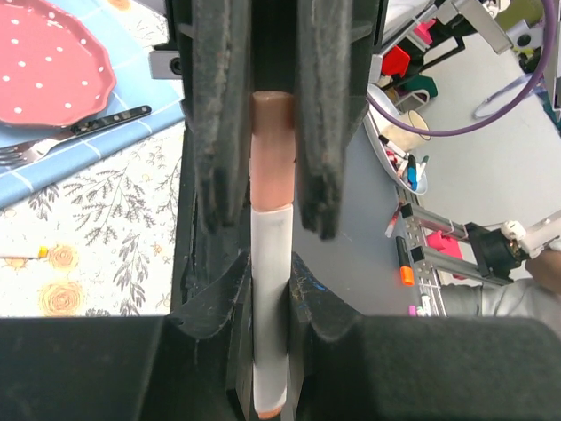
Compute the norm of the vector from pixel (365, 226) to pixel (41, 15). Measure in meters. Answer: 0.605
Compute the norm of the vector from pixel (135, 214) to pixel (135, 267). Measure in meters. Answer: 0.065
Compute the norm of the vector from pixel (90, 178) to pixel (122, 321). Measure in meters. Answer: 0.415
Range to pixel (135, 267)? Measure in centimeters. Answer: 38.1
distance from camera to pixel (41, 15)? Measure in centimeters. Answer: 42.5
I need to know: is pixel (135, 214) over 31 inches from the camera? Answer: no
